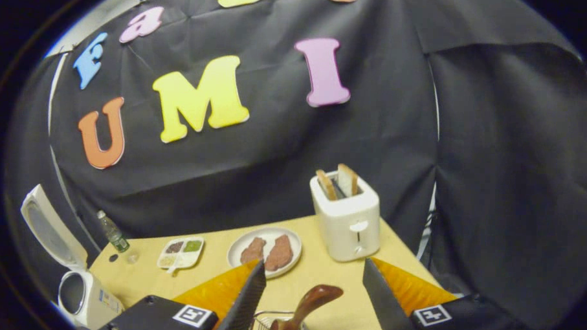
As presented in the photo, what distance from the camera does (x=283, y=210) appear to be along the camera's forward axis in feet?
2.610

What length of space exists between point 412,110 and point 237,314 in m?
0.889

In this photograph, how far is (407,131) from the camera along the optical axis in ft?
2.431

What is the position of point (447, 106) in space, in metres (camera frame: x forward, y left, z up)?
(0.647, -0.613, 0.291)

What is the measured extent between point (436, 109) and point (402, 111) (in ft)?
0.589

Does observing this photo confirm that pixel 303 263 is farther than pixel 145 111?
No

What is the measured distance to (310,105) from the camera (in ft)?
2.363

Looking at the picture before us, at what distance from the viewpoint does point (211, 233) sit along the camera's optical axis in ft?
2.096

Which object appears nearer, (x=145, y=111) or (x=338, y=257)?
(x=338, y=257)

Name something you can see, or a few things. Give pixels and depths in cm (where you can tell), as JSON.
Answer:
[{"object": "wooden spoon", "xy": [309, 308]}, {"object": "small bottle", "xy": [113, 234]}, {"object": "toaster", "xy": [347, 220], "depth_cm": 36.7}, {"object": "cooker", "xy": [82, 295]}, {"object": "seasoning tray", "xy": [180, 253], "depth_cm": 52.8}]

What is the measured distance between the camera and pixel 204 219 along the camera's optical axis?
0.761m

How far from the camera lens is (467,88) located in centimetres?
51.9

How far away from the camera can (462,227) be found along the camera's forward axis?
24.58 inches

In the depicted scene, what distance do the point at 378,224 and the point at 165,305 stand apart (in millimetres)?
404

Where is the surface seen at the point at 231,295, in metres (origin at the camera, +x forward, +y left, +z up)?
(0.089, 0.036, -0.079)

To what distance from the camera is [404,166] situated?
2.504 feet

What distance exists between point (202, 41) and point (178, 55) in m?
0.115

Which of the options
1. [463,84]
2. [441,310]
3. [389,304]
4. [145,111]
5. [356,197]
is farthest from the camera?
[145,111]
